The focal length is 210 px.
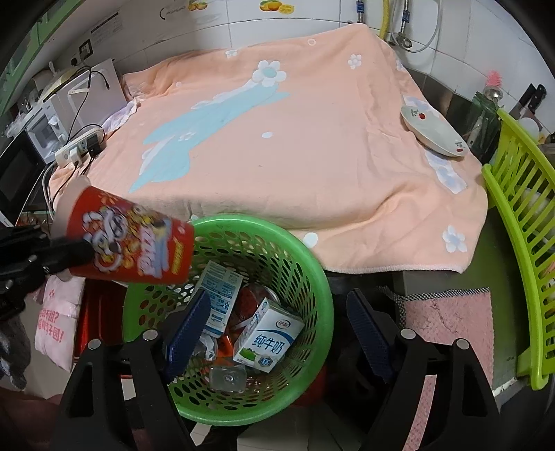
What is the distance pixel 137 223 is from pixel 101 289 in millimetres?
585

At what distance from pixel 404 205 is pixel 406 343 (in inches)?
9.05

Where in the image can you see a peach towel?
[295, 138]

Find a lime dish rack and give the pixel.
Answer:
[520,222]

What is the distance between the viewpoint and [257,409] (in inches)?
6.75

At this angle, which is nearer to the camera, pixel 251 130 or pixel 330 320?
pixel 330 320

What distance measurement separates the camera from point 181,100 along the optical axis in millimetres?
505

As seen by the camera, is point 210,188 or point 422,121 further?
point 422,121

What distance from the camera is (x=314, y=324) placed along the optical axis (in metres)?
0.243

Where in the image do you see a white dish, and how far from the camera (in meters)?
(433, 132), 0.364 meters

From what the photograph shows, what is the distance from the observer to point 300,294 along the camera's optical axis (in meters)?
0.305

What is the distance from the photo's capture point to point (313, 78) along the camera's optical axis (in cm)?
46.0

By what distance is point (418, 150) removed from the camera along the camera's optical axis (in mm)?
311

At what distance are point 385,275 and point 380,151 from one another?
0.667 ft

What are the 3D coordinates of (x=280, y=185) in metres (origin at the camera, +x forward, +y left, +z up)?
(0.277, -0.004, 0.067)

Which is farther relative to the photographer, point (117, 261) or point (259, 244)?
point (259, 244)

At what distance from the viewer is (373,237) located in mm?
254

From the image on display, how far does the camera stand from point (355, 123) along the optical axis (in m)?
0.362

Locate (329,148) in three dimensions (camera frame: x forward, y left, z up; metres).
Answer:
(0.317, -0.084, 0.141)

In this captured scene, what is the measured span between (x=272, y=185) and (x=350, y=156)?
5.31 inches
